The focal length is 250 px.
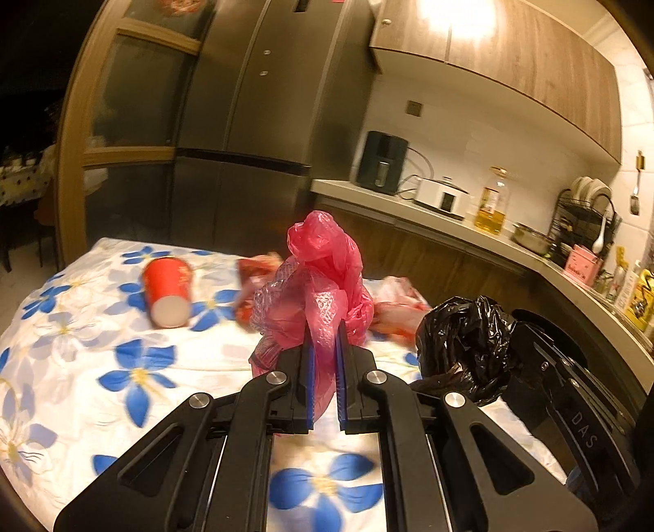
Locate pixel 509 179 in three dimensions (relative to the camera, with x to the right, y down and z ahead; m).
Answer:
(1.074, -0.517, 1.115)

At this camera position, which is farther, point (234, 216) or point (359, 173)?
point (359, 173)

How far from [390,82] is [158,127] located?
1.31m

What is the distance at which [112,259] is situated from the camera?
0.34 metres

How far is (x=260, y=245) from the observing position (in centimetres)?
96.1

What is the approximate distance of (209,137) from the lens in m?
0.89

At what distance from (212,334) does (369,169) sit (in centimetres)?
107.0

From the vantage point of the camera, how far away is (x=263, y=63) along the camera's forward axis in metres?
0.71

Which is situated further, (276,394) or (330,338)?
(330,338)

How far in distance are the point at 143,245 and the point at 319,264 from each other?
0.50 metres

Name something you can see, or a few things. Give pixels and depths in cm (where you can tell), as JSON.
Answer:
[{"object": "red paper cup", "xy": [168, 291], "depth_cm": 25.0}, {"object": "black bag", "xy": [462, 344], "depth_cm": 15.4}, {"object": "flowered table", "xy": [82, 368]}, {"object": "crumpled pink plastic bag", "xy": [323, 282], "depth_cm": 12.3}]

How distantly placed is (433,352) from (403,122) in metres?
1.43

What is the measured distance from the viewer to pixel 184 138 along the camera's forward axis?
36.82 inches

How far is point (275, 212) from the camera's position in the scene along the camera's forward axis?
89.7 centimetres

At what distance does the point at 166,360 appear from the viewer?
214mm

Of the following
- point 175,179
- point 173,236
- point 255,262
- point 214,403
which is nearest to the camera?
point 214,403

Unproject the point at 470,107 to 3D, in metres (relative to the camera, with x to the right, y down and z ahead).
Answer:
(0.840, -0.927, 1.062)

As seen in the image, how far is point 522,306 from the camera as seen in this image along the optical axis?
2.644ft
